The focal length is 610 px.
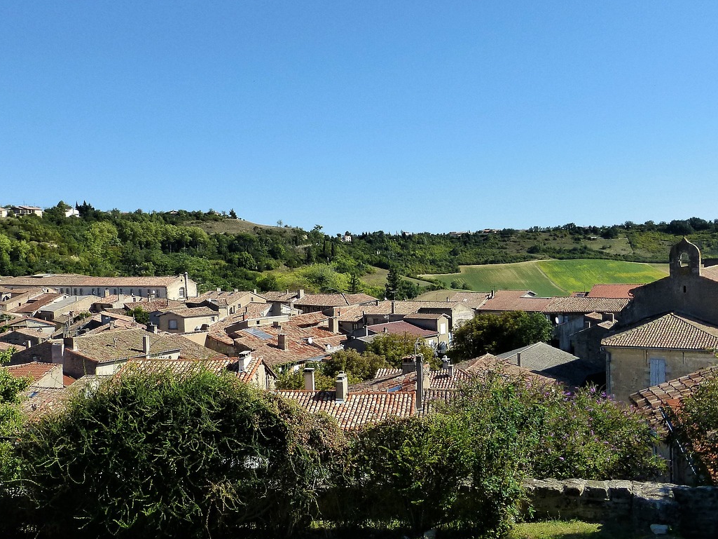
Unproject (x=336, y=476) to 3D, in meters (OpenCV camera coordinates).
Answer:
(-0.36, 3.36, 9.93)

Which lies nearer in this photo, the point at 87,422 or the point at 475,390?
the point at 87,422

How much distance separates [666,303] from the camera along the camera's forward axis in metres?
28.3

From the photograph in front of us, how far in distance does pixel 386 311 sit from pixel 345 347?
49.3 ft

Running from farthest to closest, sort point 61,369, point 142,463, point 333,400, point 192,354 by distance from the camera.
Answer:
1. point 192,354
2. point 61,369
3. point 333,400
4. point 142,463

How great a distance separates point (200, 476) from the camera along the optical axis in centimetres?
985

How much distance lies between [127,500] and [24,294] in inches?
3170

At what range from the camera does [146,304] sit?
3012 inches

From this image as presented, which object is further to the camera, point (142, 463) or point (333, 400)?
point (333, 400)

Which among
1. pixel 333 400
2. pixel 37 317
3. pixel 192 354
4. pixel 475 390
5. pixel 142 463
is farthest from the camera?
pixel 37 317

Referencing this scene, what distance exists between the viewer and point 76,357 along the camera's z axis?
3568cm

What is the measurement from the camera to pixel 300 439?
32.5 feet

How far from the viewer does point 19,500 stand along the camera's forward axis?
10.1 m

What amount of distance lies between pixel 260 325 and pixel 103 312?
1771cm

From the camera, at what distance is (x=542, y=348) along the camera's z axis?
37.7 meters

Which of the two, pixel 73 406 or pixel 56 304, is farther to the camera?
pixel 56 304

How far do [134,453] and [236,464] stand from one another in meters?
1.57

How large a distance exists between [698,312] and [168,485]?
25.0 metres

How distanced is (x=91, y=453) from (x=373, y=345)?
3331 cm

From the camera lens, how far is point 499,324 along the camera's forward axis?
149 feet

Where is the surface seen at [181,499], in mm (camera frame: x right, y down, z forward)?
(-2781, 3617, 9727)

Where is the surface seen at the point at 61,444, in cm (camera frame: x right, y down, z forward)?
(-469, 276, 985)

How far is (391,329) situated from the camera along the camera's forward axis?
53.7 m
